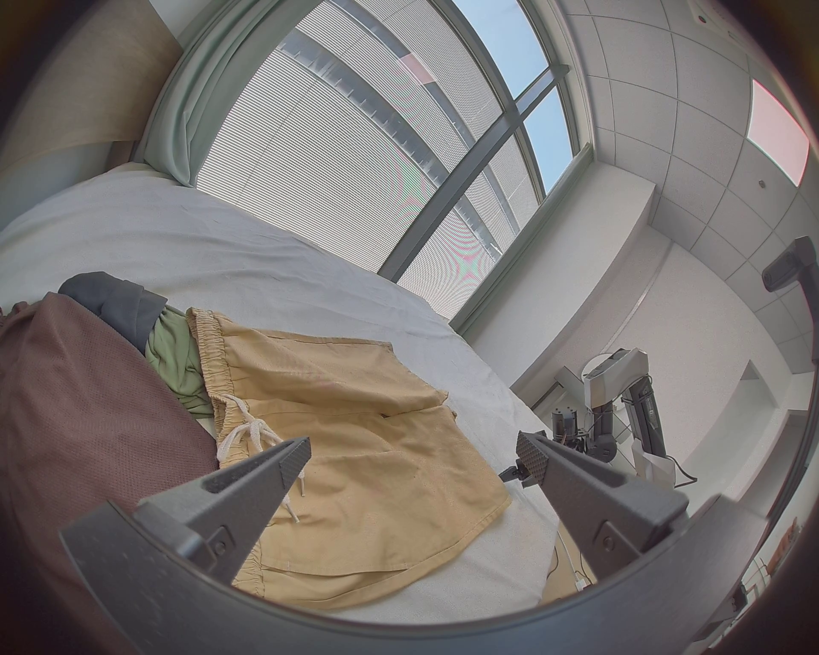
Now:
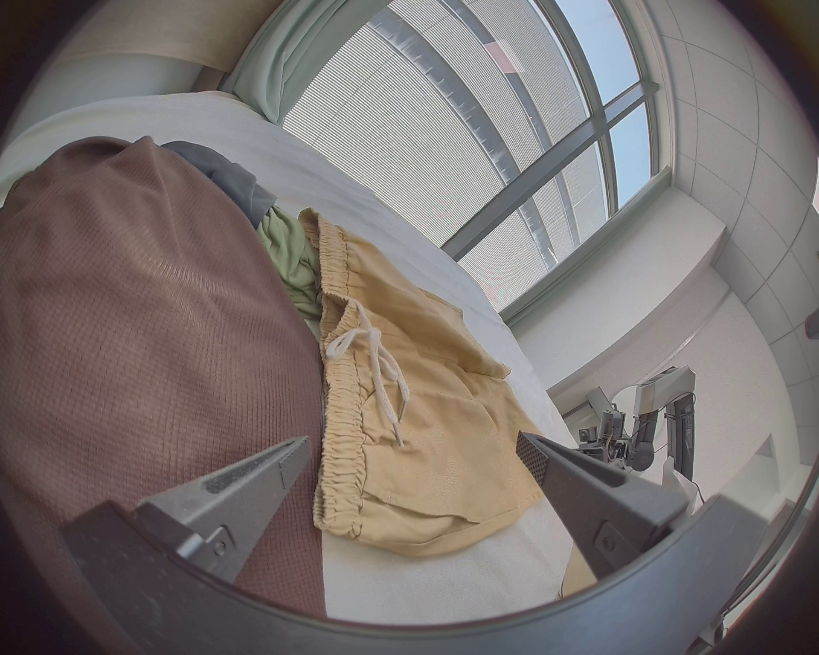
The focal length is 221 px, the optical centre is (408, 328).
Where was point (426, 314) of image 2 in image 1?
[316, 385]
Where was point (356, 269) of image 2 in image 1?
[235, 364]
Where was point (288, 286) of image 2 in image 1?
[181, 395]
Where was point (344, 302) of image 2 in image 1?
[224, 403]
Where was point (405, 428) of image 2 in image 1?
[310, 499]
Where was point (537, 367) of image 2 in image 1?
[498, 365]
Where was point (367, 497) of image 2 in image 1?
[267, 568]
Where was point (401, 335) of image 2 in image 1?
[298, 409]
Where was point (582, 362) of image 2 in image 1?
[542, 348]
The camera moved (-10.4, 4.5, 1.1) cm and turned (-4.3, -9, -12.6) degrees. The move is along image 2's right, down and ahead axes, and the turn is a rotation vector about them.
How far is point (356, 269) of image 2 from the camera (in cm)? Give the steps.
Same point in image 1: (235, 364)
Lens distortion: too large to triangulate
Depth ~ 21.7 cm
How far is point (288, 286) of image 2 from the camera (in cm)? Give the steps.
Same point in image 1: (181, 395)
Lens distortion: too large to triangulate
Depth ~ 18.4 cm
